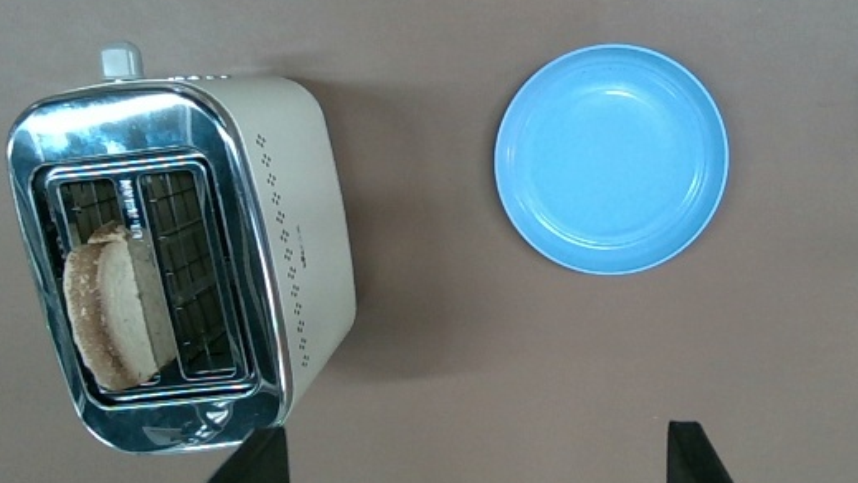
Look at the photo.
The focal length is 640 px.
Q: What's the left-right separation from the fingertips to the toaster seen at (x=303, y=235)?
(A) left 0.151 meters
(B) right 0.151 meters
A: (A)
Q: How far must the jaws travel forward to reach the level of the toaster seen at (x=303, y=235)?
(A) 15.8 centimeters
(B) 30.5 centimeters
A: (B)
